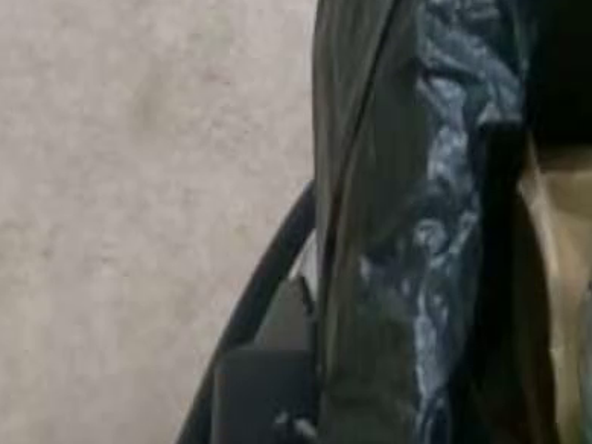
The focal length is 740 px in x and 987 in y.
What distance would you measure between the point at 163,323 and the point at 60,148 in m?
0.128

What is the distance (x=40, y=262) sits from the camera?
1.584 feet

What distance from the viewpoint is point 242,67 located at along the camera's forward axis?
57.7cm

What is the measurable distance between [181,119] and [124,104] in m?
0.043

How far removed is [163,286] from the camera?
487 mm

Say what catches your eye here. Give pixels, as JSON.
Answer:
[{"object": "black liner", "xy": [413, 96]}]

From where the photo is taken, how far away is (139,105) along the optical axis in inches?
21.60

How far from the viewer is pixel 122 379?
0.457 m

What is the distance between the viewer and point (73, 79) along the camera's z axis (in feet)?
1.810

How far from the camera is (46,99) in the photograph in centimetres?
54.0

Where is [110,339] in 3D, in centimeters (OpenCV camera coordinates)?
(-11.9, 5.6, 46.6)

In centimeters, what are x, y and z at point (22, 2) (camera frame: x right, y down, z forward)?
(-21.2, -12.6, 57.7)

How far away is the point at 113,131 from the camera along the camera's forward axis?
1.758ft
